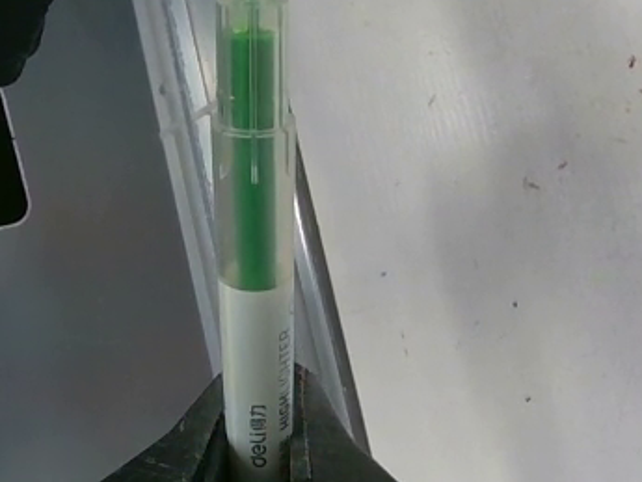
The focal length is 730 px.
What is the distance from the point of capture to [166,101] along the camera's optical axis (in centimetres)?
43.0

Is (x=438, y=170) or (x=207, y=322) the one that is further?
(x=207, y=322)

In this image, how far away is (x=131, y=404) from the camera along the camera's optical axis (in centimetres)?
47.1

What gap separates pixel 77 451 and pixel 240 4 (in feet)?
1.652

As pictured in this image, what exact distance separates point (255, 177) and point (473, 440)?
258mm

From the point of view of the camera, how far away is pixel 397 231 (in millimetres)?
335

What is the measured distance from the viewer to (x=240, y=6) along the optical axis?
0.078m

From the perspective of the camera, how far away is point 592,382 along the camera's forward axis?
0.280 metres

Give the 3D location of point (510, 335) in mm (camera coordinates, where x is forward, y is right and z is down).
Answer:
(301, 78, 39)

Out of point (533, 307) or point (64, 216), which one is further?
point (64, 216)

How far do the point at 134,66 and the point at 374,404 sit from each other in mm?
252

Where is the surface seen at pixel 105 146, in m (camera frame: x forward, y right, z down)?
(0.472, -0.139, -0.061)

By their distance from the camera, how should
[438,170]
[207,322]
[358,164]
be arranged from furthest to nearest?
[207,322]
[358,164]
[438,170]

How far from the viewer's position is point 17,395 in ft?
1.870

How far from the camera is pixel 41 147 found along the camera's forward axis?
52.3cm

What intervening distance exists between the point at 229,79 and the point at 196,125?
34.3 centimetres

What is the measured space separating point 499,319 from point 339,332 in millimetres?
87

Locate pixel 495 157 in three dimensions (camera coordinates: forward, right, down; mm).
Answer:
(303, 71, -34)

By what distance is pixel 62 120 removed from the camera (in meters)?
0.504

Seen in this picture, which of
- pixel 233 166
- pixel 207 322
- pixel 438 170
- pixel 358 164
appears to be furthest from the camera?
pixel 207 322

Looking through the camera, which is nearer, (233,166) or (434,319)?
(233,166)

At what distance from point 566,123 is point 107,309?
321 millimetres

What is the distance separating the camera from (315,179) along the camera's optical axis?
14.38 inches
